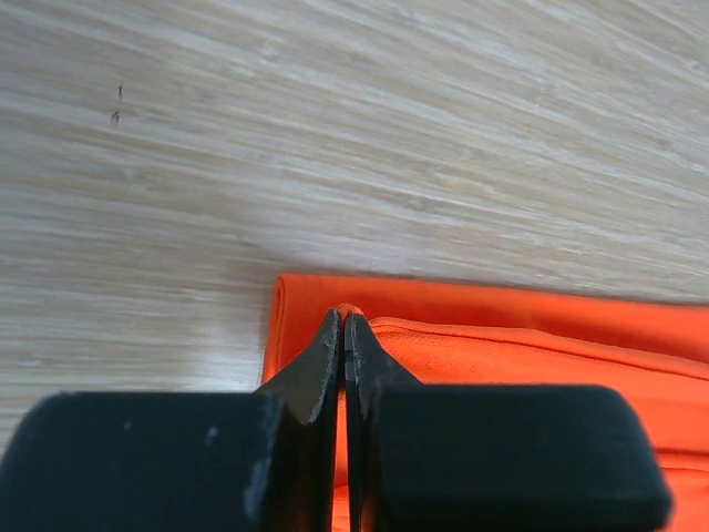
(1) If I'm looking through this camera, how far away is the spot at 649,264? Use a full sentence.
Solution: In camera coordinates, the spot at 649,264 has a depth of 26.3cm.
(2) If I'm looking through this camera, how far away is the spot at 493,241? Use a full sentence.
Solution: In camera coordinates, the spot at 493,241 has a depth of 21.6cm.
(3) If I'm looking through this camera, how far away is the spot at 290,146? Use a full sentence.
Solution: In camera coordinates, the spot at 290,146 has a depth of 17.1cm.
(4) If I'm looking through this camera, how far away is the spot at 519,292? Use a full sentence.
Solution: In camera coordinates, the spot at 519,292 has a depth of 22.5cm.
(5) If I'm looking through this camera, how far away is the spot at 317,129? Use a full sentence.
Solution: In camera coordinates, the spot at 317,129 has a depth of 17.3cm.
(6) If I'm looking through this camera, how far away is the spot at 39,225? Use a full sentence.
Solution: In camera coordinates, the spot at 39,225 has a depth of 14.4cm.
